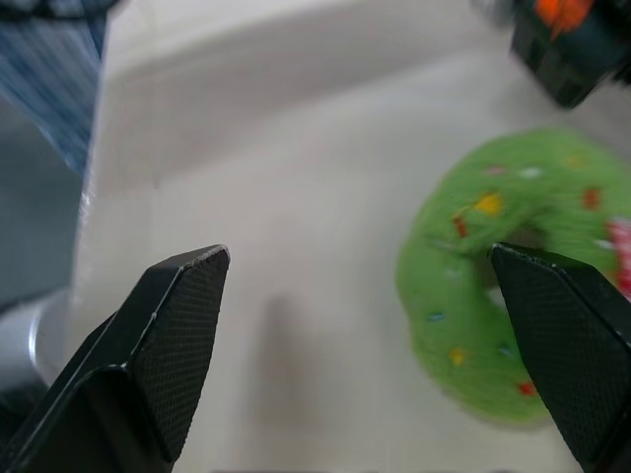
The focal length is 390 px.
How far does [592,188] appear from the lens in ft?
0.320

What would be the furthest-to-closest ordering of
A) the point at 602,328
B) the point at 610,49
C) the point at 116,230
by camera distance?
the point at 116,230 > the point at 610,49 > the point at 602,328

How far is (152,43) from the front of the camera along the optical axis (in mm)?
231

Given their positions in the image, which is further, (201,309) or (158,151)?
(158,151)

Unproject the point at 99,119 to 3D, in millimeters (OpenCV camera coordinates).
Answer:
(-118, -64, 207)

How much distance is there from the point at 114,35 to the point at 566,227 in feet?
0.907

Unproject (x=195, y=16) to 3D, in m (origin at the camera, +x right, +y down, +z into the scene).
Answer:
(-0.074, -0.137, 0.235)

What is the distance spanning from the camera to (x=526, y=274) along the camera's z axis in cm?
8.4

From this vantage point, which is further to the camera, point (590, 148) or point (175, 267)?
point (590, 148)

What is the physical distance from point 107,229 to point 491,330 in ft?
0.495

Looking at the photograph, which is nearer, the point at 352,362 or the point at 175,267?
the point at 175,267

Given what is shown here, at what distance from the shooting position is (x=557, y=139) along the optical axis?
10.5 cm

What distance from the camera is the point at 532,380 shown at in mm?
82

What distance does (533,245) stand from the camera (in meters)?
0.096

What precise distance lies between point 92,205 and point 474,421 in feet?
0.563

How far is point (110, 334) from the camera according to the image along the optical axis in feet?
0.200

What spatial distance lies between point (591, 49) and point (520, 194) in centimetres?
4.0

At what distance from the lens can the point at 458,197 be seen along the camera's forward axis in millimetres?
109

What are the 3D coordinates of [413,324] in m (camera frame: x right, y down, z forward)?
(0.028, 0.025, 0.108)

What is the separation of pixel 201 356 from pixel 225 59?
179mm

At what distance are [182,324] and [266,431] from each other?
2.00 inches

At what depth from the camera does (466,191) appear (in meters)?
0.108

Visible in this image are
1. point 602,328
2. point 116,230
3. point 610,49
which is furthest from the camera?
point 116,230
